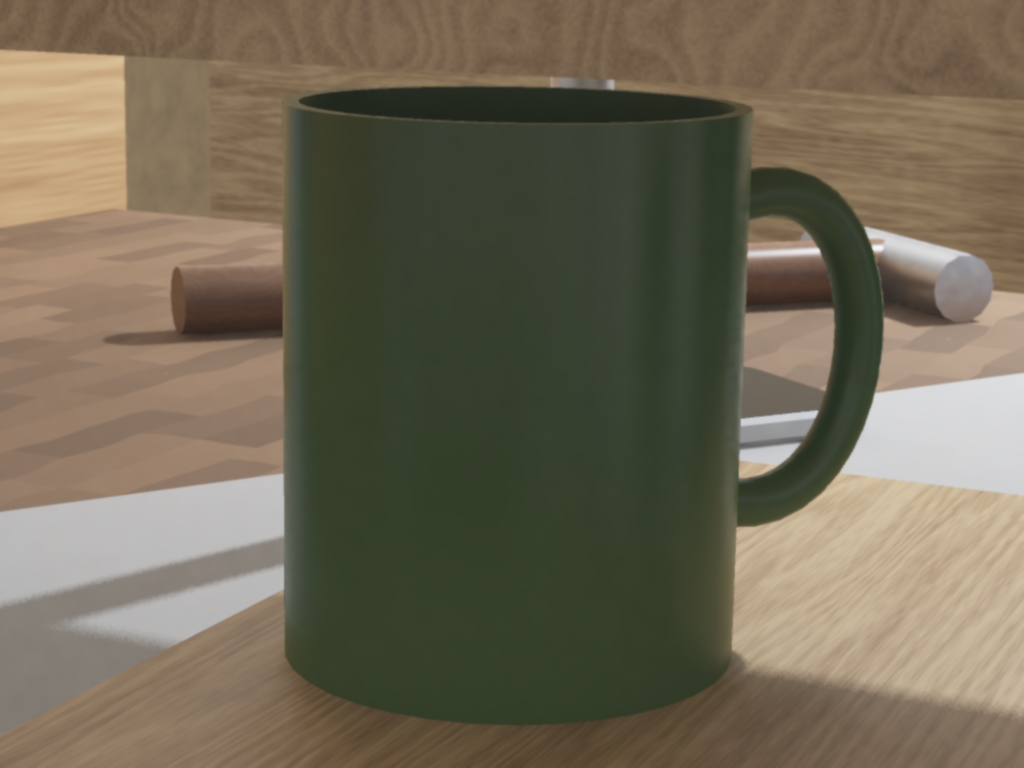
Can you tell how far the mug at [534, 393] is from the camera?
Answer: It's about 0.369 m away.
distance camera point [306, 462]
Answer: Its depth is about 0.393 m.
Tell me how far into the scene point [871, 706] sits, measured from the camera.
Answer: Estimated at 0.394 m.
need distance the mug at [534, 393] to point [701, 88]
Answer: I'd say 4.342 m.
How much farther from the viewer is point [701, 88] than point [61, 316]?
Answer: That's about 3.813 m.
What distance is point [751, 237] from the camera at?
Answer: I'd estimate 4.620 m.
